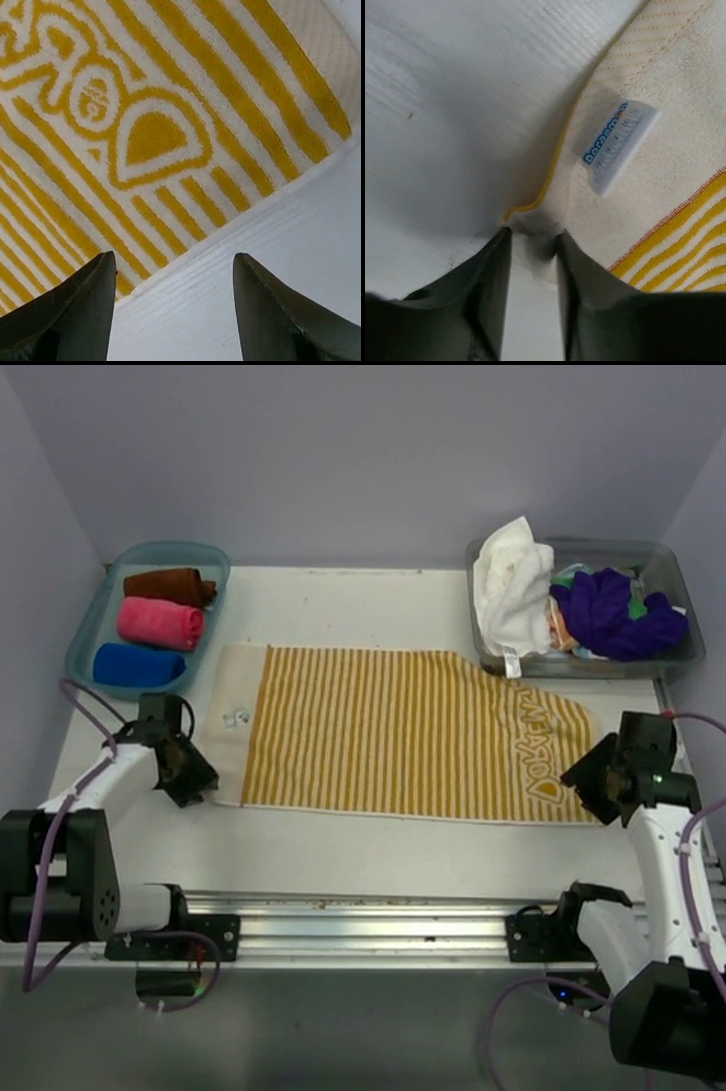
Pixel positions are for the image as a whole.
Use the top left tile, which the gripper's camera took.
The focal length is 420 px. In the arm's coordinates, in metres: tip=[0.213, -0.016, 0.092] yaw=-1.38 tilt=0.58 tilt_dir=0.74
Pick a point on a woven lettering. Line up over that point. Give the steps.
Woven lettering: pixel (83, 77)
Spot straight below the gripper: (227, 188)
Gap right in the image ≈ -0.079 m
Gap up in the image ≈ 0.055 m
Image right, in the arm's axes = (cos(yaw), sin(yaw)) = (cos(-1.38), sin(-1.38)) = (0.190, -0.982)
Image up, in the arm's axes = (-sin(yaw), cos(yaw)) = (0.982, 0.190)
Move = gap right × image right + gap up × image up = -0.079 × (0.190, -0.982) + 0.055 × (0.982, 0.190) = (0.039, 0.088) m
Goal = tip + move = (0.213, -0.016) + (0.039, 0.088) = (0.252, 0.072) m
Distance to move = √(0.039² + 0.088²) = 0.096 m
Lined up before moving (within 0.02 m)? 0.096 ≥ 0.02, so no
